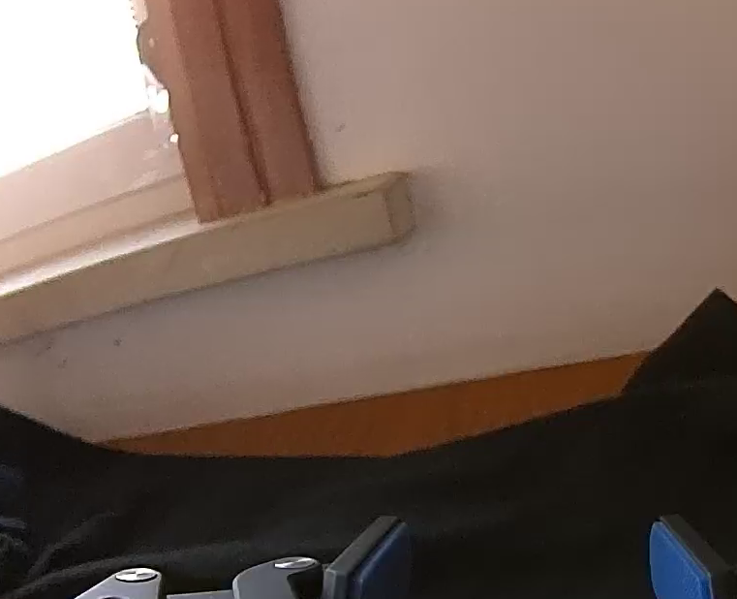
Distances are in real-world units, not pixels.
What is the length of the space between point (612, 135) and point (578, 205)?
0.042 m

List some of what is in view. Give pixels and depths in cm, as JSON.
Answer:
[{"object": "wall", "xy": [710, 3], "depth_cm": 31.5}]

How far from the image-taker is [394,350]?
16.05 inches

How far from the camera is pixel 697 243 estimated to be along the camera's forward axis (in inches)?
13.83

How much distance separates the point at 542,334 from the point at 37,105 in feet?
1.225

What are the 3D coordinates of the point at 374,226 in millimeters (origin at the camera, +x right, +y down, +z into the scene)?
(3, -39, 382)

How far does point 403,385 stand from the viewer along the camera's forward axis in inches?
16.28

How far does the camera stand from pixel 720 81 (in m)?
0.324

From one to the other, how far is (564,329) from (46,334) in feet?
1.034

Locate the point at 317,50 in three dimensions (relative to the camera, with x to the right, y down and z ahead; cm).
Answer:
(-3.2, -13.5, 37.7)

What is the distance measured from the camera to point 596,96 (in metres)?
0.353

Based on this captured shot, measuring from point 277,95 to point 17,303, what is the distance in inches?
7.77

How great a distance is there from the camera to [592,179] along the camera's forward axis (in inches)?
14.35

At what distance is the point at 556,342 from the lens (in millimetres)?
388

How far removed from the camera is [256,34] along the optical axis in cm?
37.4
